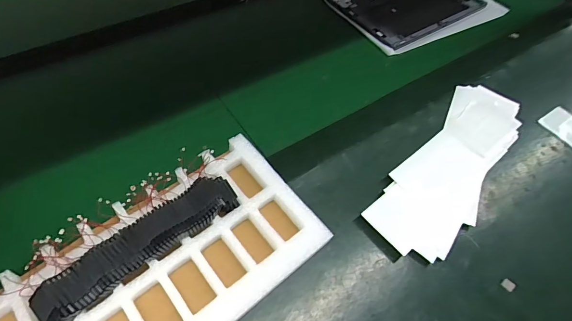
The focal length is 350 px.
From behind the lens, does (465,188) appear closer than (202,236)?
No

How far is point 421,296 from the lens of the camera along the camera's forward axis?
360 millimetres

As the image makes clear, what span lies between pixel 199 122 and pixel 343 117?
7.45 inches

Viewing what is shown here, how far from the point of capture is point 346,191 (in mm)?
400

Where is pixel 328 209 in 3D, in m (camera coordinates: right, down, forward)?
(0.044, 0.053, 0.387)

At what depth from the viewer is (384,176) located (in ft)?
1.366

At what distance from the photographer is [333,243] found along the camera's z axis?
1.219 feet

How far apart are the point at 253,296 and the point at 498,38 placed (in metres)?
0.569

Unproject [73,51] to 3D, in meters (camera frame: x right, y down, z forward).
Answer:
(-0.324, -0.166, 0.494)

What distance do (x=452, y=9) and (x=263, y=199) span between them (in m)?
0.522

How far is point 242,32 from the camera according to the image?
573mm

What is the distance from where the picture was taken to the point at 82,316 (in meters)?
0.272

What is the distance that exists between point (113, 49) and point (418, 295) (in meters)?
0.532

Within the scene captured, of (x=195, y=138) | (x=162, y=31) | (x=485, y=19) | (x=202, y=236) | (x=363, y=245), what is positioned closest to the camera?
(x=202, y=236)

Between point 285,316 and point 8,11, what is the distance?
694 mm

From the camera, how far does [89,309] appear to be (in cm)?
27.5

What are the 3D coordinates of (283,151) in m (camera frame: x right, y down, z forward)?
(-0.006, -0.011, 0.424)

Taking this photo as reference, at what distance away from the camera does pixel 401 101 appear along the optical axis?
49.8 cm

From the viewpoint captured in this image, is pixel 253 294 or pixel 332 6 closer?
pixel 253 294

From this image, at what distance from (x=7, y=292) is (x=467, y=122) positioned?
53.1 centimetres

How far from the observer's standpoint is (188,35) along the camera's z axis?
1.842 feet

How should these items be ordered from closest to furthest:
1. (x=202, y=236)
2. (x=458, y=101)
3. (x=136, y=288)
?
(x=136, y=288) < (x=202, y=236) < (x=458, y=101)
